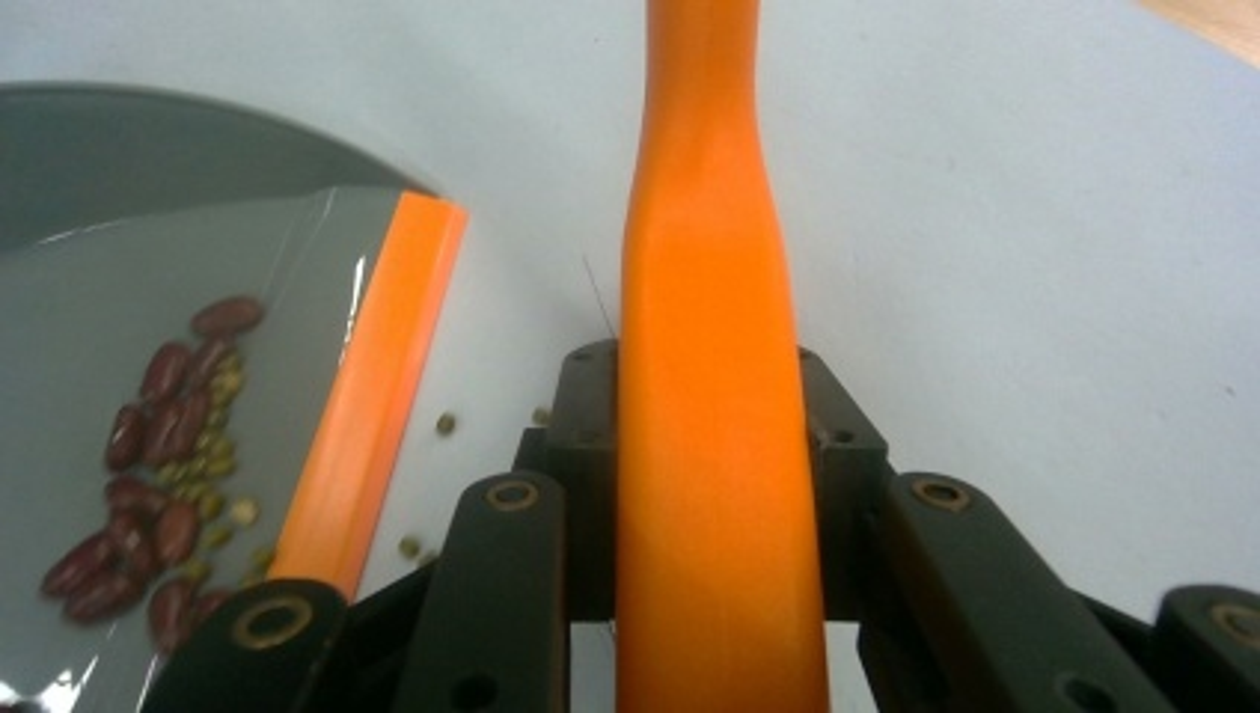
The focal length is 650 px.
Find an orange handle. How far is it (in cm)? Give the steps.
Pixel: (714, 343)
Endpoints: (620, 360), (798, 354)
Apparent size = √((798 - 620)² + (360 - 354)²) = 178 px
Actual size ≈ 2.3 cm
Distance from the camera = focal length × actual size / apparent size = 650 × 2.3 / 178 = 8.4 cm
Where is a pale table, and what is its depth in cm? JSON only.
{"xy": [1026, 254], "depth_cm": 16.4}
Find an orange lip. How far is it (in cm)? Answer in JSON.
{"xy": [369, 402], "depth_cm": 14.6}
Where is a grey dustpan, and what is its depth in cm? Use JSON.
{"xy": [135, 280], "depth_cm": 16.3}
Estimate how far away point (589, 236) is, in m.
0.167
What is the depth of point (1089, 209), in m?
0.169
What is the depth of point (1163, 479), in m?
0.141
